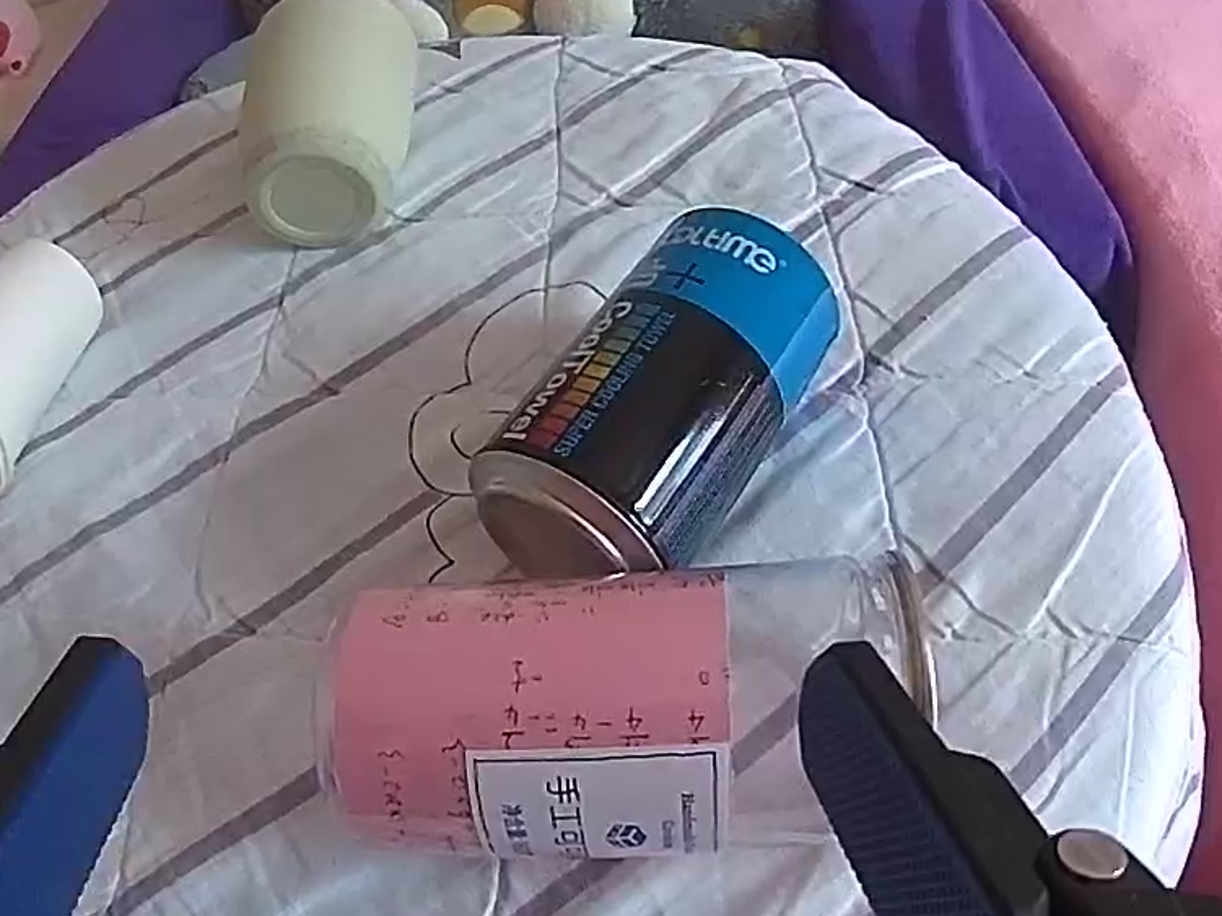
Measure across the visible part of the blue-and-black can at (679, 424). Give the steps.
True size ≈ 6.0 cm
Edge pixels: (578, 338), (747, 481)
Size in the image = √((747 − 578)² + (481 − 338)²) = 221 px
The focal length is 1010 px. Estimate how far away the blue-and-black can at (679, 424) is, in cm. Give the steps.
Distance from the camera = focal length × true size ÷ size in the image = 1010 × 6.0 ÷ 221 = 27.4 cm
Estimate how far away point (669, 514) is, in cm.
24.7
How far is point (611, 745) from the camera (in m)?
0.20
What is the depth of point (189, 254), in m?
0.43
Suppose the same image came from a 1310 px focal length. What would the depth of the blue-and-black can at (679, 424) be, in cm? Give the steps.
Distance from the camera = focal length × true size ÷ size in the image = 1310 × 6.0 ÷ 221 = 35.6 cm
